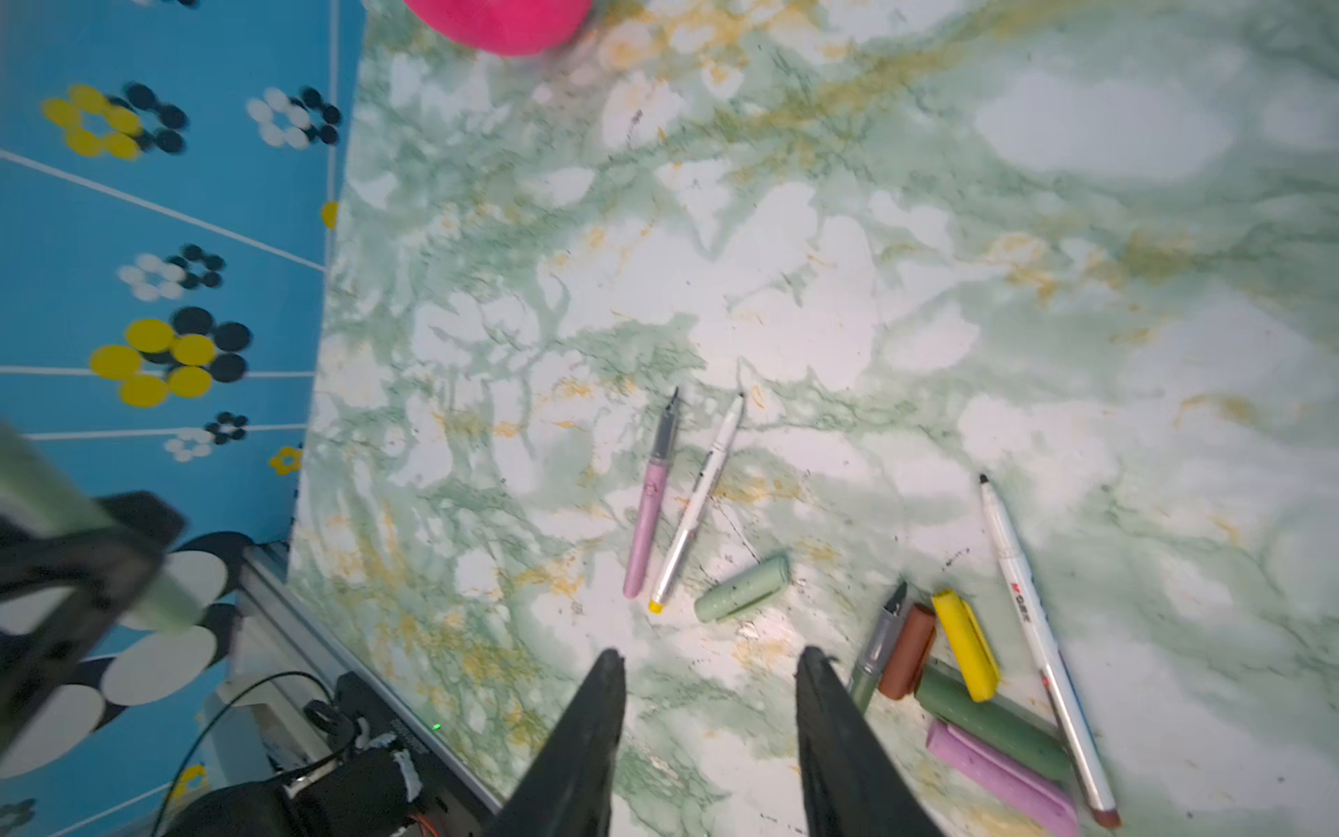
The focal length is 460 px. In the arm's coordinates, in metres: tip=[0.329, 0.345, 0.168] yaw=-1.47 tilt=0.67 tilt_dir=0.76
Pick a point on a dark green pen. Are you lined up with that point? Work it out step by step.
Dark green pen: at (877, 646)
Going straight down, the gripper lands at: (702, 672)
Gap right in the image: about 0.019 m
Gap up in the image: about -0.049 m, ignoring height (the point only appears above the landing spot because of the viewpoint)
Image right, in the arm's axes = (cos(yaw), sin(yaw)) = (cos(-1.47), sin(-1.47)) = (0.101, -0.995)
Image up, in the arm's axes = (-sin(yaw), cos(yaw)) = (0.995, 0.101)
Move = gap right * image right + gap up * image up = 0.019 * (0.101, -0.995) + (-0.049) * (0.995, 0.101) = (-0.047, -0.024) m
New position = tip + move = (0.329, 0.345) + (-0.047, -0.024) = (0.282, 0.321) m
Distance to move = sqrt((-0.047)^2 + (-0.024)^2) = 0.053 m
Lined up (within 0.02 m)? 0.053 >= 0.02, so no
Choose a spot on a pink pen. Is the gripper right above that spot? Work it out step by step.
Pink pen: at (653, 508)
Going straight down, the gripper lands at: (702, 672)
Gap right in the image: about -0.103 m
Gap up in the image: about 0.002 m
Image right, in the arm's axes = (cos(yaw), sin(yaw)) = (cos(-1.47), sin(-1.47)) = (0.101, -0.995)
Image up, in the arm's axes = (-sin(yaw), cos(yaw)) = (0.995, 0.101)
Move = gap right * image right + gap up * image up = -0.103 * (0.101, -0.995) + 0.002 * (0.995, 0.101) = (-0.008, 0.103) m
New position = tip + move = (0.329, 0.345) + (-0.008, 0.103) = (0.321, 0.448) m
Distance to move = sqrt((-0.008)^2 + 0.103^2) = 0.103 m
Lined up (within 0.02 m)? 0.103 >= 0.02, so no
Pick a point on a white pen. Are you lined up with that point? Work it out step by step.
White pen: at (699, 499)
Going straight down, the gripper lands at: (702, 672)
Gap right in the image: about -0.071 m
Gap up in the image: about 0.009 m
Image right, in the arm's axes = (cos(yaw), sin(yaw)) = (cos(-1.47), sin(-1.47)) = (0.101, -0.995)
Image up, in the arm's axes = (-sin(yaw), cos(yaw)) = (0.995, 0.101)
Move = gap right * image right + gap up * image up = -0.071 * (0.101, -0.995) + 0.009 * (0.995, 0.101) = (0.002, 0.072) m
New position = tip + move = (0.329, 0.345) + (0.002, 0.072) = (0.331, 0.417) m
Distance to move = sqrt(0.002^2 + 0.072^2) = 0.072 m
Lined up (within 0.02 m)? 0.072 >= 0.02, so no
